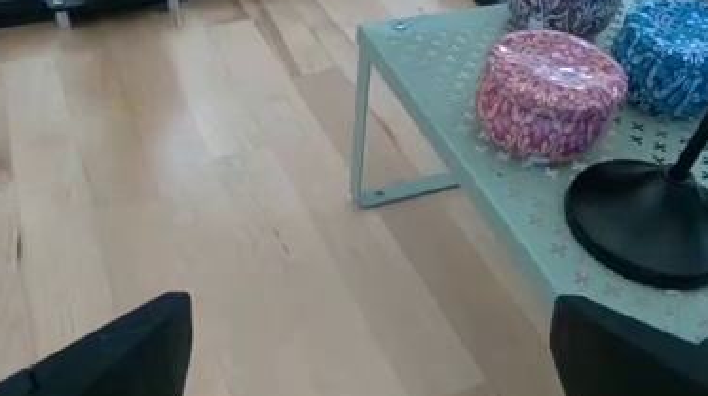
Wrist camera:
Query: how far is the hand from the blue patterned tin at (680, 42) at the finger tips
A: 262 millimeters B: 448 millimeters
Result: A
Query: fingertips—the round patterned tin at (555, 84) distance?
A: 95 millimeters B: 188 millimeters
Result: B
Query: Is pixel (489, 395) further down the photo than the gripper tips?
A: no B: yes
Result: B
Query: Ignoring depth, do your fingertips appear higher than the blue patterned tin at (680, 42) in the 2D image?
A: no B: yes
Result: A
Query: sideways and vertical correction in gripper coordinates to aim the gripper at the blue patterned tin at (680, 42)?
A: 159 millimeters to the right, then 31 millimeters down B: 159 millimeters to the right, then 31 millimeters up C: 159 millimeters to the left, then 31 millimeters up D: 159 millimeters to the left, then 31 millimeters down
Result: B
